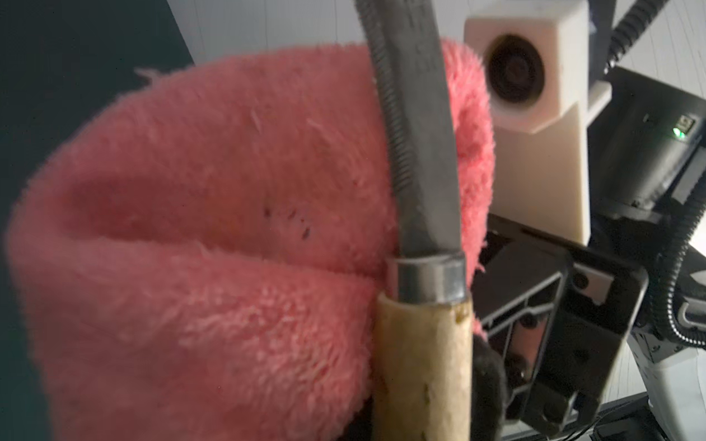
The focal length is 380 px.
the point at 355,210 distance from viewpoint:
2.7 inches
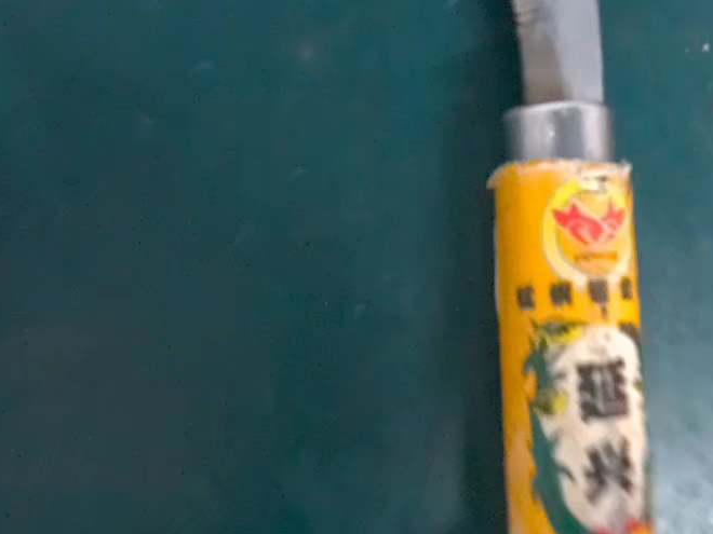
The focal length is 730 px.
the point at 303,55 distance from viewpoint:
4.5 inches
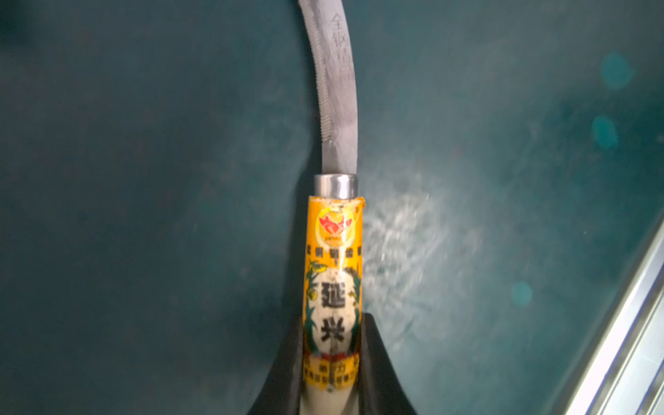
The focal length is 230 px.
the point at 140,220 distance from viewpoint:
3.5 inches
